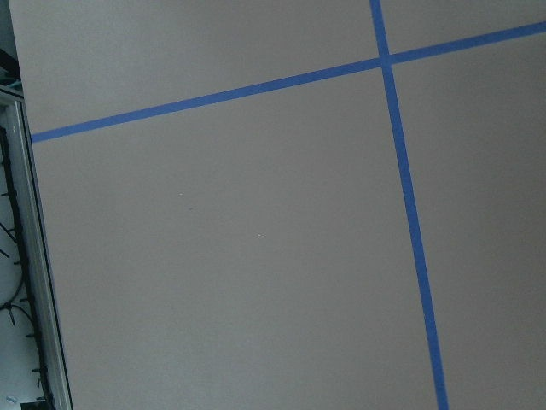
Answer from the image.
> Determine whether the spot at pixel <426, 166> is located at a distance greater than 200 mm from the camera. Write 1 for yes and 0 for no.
1
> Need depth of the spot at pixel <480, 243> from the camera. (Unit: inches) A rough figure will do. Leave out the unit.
15
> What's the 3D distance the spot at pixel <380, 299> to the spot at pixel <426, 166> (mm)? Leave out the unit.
140
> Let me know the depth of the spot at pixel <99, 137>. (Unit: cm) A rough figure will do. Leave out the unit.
44
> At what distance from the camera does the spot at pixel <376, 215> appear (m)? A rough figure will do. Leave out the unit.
0.40
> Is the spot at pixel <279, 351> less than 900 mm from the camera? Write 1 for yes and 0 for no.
1
